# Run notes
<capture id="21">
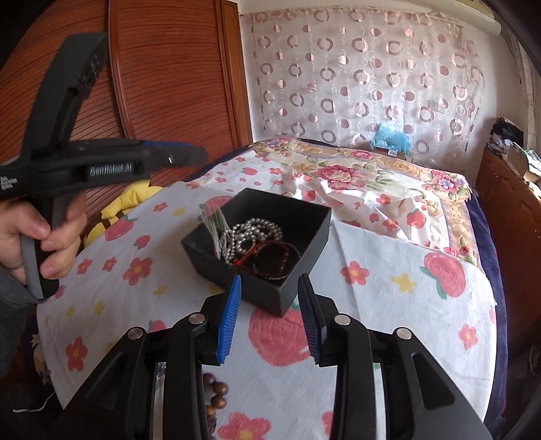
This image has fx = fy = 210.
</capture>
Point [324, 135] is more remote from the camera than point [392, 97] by 22 in.
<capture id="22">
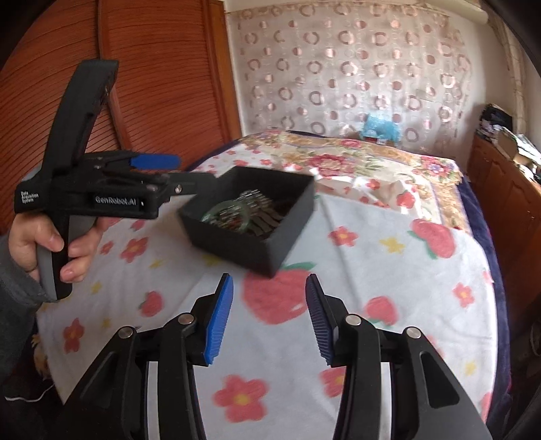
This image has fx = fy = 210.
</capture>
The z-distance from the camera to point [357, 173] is 36 in.
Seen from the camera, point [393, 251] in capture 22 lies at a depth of 9 in.
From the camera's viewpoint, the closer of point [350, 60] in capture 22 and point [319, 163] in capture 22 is point [319, 163] in capture 22.
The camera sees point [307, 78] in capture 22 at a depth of 62 in.
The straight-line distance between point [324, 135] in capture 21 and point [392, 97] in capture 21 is 32 in.
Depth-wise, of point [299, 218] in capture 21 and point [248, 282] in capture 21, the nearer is point [248, 282] in capture 21.
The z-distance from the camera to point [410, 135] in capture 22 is 57 in.
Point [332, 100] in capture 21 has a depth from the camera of 64 in.
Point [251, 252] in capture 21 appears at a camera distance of 10 in.
